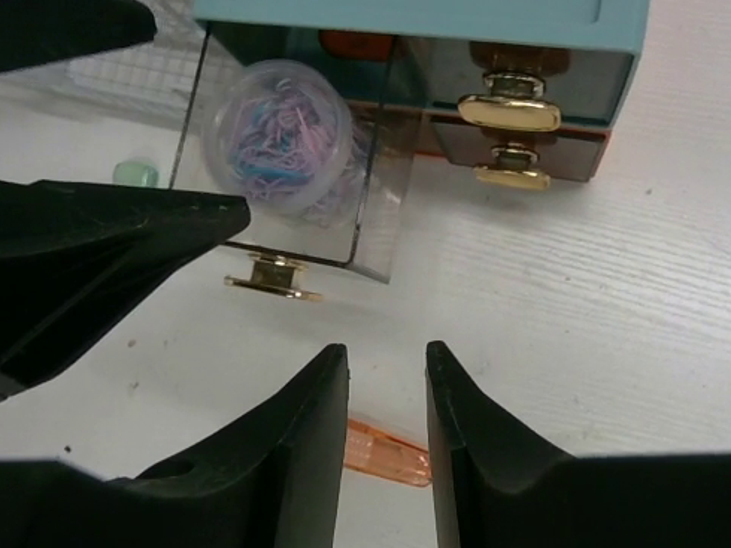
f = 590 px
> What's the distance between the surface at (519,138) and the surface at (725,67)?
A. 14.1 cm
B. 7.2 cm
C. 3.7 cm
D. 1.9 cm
A
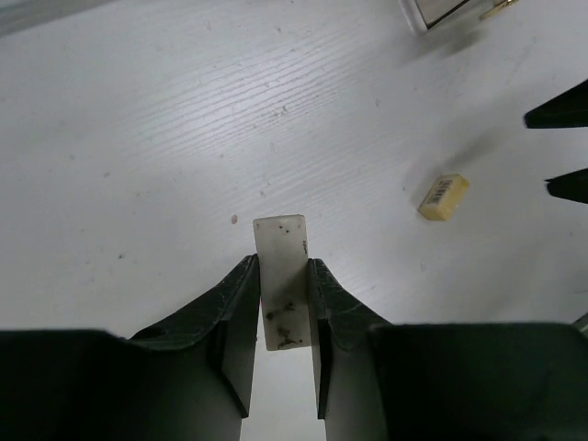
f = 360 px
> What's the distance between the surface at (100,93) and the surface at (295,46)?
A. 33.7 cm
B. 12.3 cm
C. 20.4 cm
B
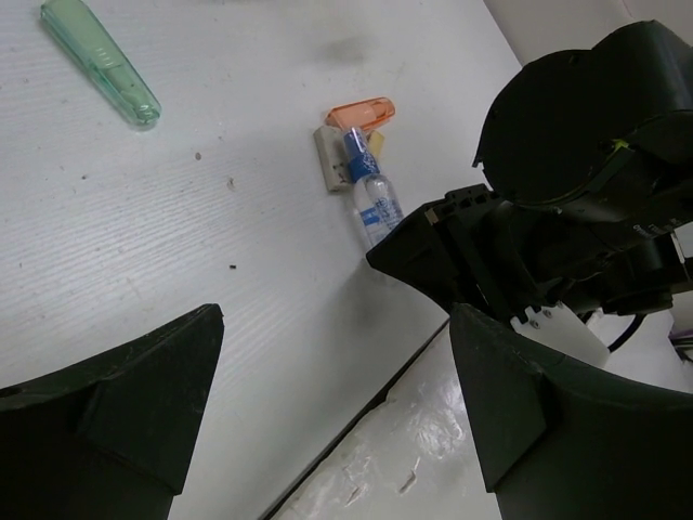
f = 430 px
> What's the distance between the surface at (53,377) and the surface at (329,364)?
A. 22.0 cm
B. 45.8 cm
A
